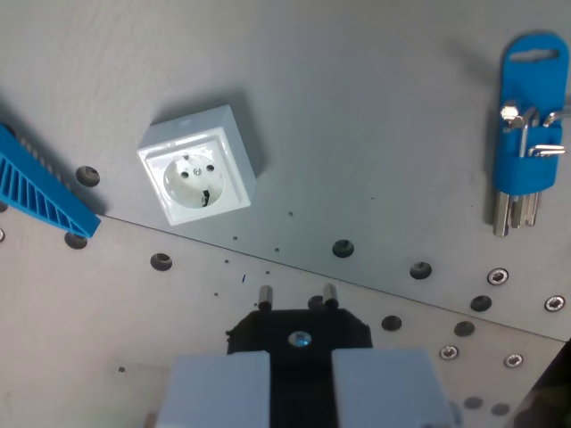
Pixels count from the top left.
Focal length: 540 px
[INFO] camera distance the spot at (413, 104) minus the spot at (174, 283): -8 cm.
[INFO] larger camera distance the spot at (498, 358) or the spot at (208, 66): The spot at (498, 358).
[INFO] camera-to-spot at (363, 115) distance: 39 cm.
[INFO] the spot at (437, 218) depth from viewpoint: 43 cm.
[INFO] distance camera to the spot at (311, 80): 38 cm.
